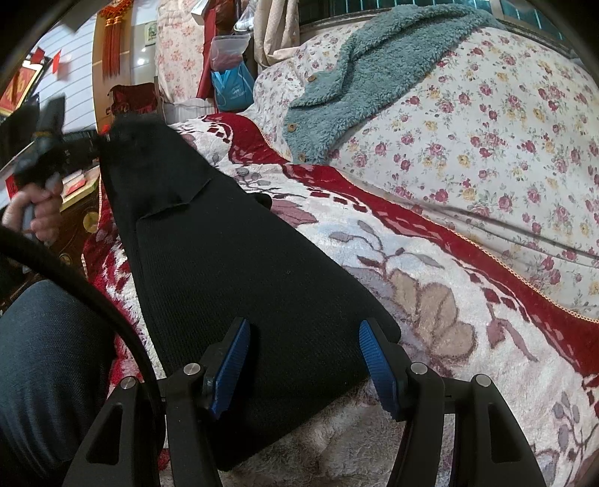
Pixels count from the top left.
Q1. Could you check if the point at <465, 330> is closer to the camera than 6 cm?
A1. no

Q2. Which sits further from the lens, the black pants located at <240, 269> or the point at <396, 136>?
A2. The point at <396, 136> is the farther one.

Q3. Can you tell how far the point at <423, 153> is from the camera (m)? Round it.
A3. Close to 0.34 m.

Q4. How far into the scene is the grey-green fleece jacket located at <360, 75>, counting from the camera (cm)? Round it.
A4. It's 41 cm away.

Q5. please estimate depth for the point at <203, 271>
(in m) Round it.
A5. That's 0.14 m.

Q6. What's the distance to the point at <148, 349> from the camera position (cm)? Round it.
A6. Approximately 13 cm.

